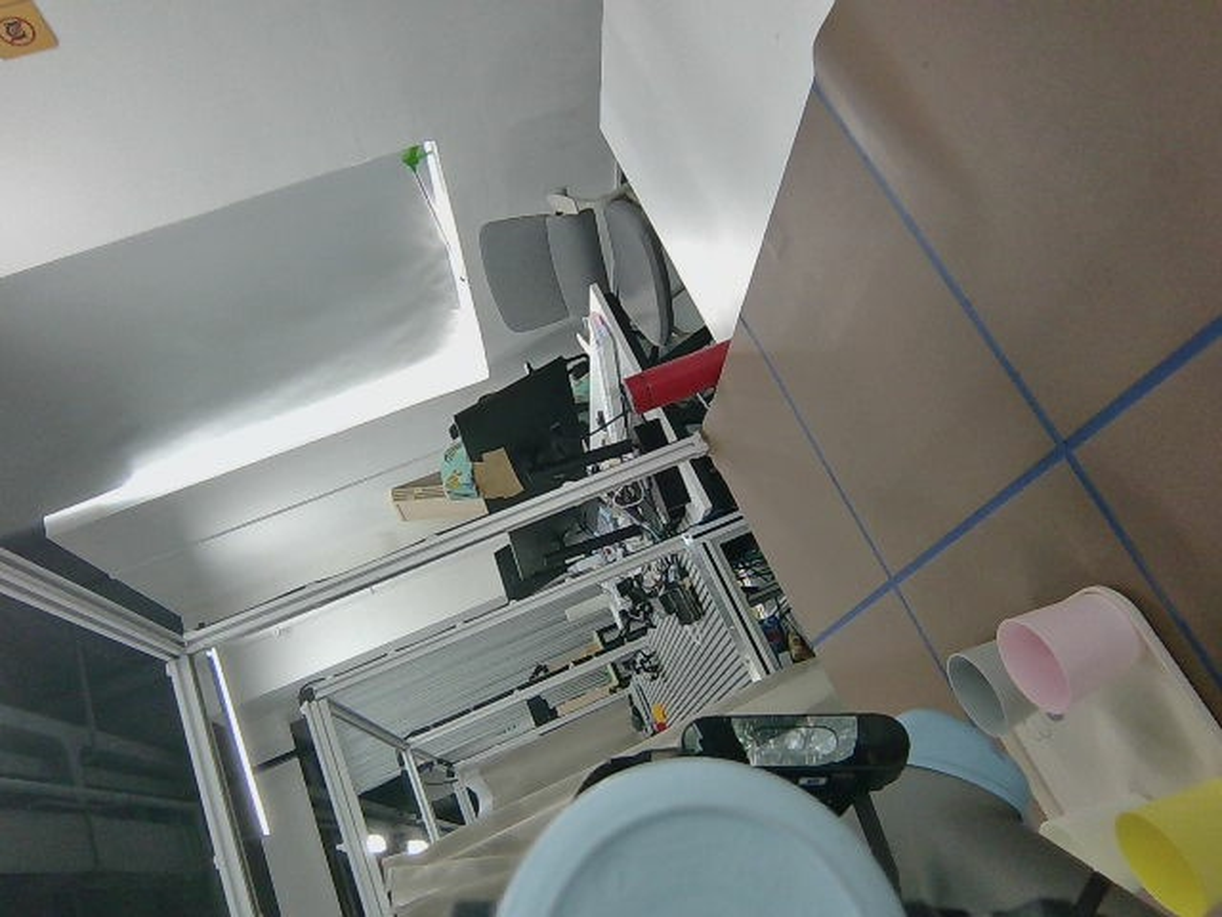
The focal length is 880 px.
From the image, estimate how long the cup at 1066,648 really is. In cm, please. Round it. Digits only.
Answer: 10
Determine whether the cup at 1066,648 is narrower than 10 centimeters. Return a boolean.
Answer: True
